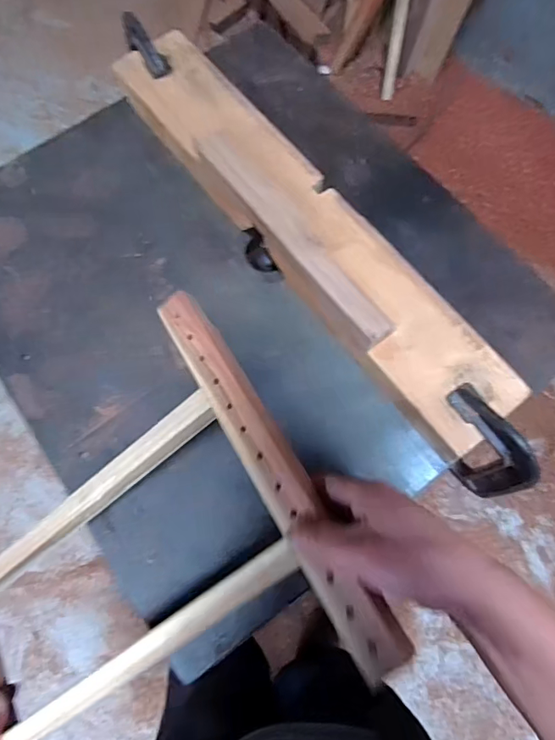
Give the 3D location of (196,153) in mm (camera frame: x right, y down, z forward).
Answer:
(-94, -250, 560)

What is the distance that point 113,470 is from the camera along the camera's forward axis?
41.8 cm

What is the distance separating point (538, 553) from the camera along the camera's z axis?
1.182m

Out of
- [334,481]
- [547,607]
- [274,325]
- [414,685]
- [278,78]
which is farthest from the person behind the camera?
[414,685]

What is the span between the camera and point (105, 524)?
19.42 inches

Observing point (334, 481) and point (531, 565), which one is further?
point (531, 565)

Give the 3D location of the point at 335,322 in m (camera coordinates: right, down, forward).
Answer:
(0.062, -0.050, 0.512)

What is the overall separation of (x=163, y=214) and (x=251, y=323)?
0.617 ft

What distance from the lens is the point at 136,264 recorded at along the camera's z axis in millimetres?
583

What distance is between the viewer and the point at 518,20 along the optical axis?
1.492 m

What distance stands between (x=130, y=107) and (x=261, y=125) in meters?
0.204

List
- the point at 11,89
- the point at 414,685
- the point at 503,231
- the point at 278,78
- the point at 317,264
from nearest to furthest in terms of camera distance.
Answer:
the point at 317,264 → the point at 278,78 → the point at 414,685 → the point at 503,231 → the point at 11,89

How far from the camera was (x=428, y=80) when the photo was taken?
1.531 meters

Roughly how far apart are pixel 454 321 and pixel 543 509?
3.174ft

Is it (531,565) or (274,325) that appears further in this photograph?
(531,565)

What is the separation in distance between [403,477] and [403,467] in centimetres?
1.0

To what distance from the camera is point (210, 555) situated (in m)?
0.503

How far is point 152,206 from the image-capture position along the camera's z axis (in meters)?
0.611

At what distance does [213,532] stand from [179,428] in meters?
0.162

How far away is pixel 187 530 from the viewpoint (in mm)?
509

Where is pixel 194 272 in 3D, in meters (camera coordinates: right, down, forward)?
(-0.099, -0.116, 0.580)

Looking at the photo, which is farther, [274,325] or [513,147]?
[513,147]

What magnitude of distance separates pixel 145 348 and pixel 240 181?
21.1 cm
